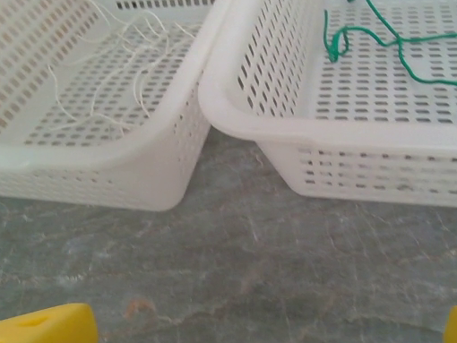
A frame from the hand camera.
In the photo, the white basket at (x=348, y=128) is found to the right of the gripper.
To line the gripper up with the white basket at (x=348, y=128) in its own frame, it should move 3.2 cm to the right and 3.2 cm up.
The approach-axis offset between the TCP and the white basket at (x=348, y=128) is 7.5 cm.
